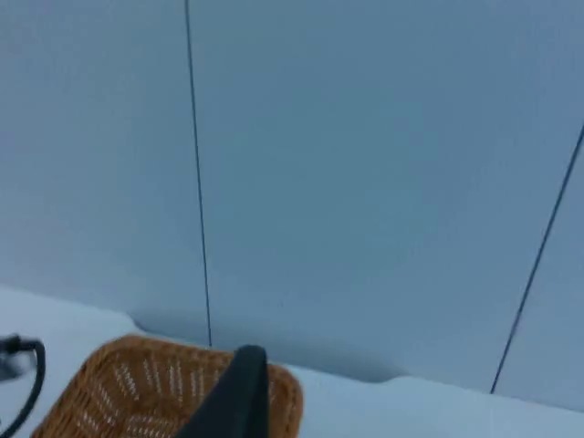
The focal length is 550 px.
**The grey partition wall at column 365, row 164 further away than the point at column 26, row 311?
A. No B. Yes**
A.

**depth from camera for the point at column 223, row 289
A. 1169 mm B. 524 mm C. 783 mm D. 351 mm**
C.

**Depth order question: does the point at column 55, row 96 come after the point at column 491, row 71 going away from the camera?
A. No B. Yes**
B.

**Which is nearest the camera out of the point at column 213, row 350 and the point at column 48, row 170?
A. the point at column 213, row 350 B. the point at column 48, row 170**
A.

**I want to know how far the point at column 443, row 297 is from the camera.
A. 681 mm B. 1206 mm C. 218 mm D. 385 mm**
A.

**Straight-line distance, the point at column 26, row 311 to the grey partition wall at column 365, row 164?
A. 80 mm B. 302 mm C. 586 mm D. 155 mm**
C.

